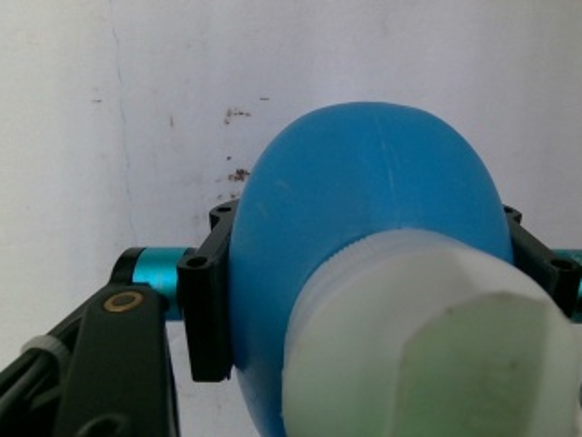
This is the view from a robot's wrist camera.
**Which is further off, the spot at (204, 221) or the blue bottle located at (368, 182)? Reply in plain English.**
Out of the spot at (204, 221) and the blue bottle located at (368, 182), the one further from the camera is the spot at (204, 221).

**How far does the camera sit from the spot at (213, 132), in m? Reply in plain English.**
In camera coordinates, the spot at (213, 132) has a depth of 0.220 m.

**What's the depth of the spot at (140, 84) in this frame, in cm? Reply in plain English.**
The spot at (140, 84) appears at a camera distance of 21.6 cm.

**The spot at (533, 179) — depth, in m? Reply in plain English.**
Relative to the camera, the spot at (533, 179) sits at a depth of 0.225 m.

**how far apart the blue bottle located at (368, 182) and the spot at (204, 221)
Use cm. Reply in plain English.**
The actual distance between the blue bottle located at (368, 182) and the spot at (204, 221) is close to 16.2 cm.

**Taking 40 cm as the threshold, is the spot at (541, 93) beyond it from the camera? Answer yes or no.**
No.

